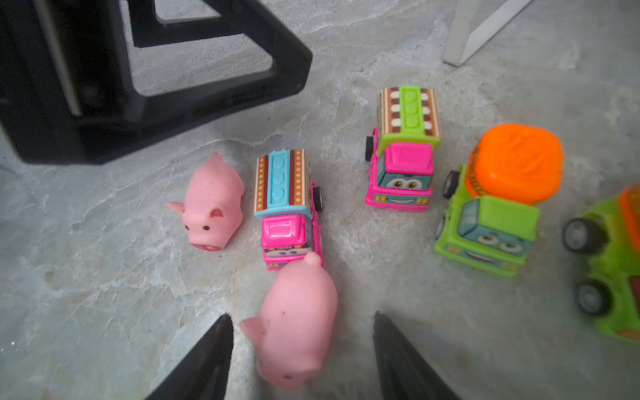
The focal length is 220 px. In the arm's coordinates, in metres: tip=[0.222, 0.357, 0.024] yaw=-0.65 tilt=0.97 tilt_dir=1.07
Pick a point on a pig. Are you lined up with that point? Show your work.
Pig: pixel (297, 329)
Where the gripper would land if lowered vertically: (300, 327)
Gap right in the image ≈ 0.001 m
Gap up in the image ≈ 0.000 m
Image right, in the arm's axes = (cos(yaw), sin(yaw)) = (cos(-0.65), sin(-0.65)) = (0.796, -0.605)
Image up, in the arm's axes = (-sin(yaw), cos(yaw)) = (0.605, 0.796)
Move = gap right · image right + gap up · image up = 0.001 · (0.796, -0.605) + 0.000 · (0.605, 0.796) = (0.001, -0.001) m
New position = tip + move = (0.222, 0.357) + (0.001, -0.001) = (0.223, 0.356) m
Length of the move = √(0.001² + (-0.001)²) = 0.001 m
Lined up (within 0.02 m)? 0.001 < 0.02, so yes
